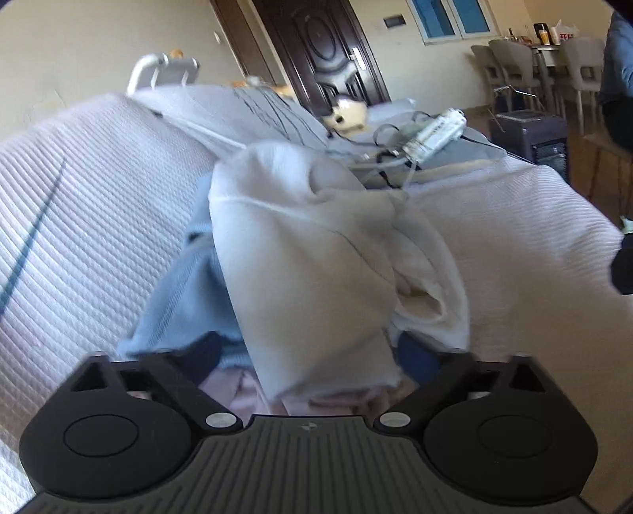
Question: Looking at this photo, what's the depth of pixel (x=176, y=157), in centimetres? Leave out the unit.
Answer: 42.7

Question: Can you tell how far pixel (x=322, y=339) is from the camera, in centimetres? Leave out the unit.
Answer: 14.3

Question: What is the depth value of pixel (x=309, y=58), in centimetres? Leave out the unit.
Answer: 284.2

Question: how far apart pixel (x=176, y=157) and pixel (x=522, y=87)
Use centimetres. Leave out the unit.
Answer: 278.1

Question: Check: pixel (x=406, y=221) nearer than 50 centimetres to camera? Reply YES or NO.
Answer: YES

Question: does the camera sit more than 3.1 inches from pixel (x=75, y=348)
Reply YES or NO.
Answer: YES

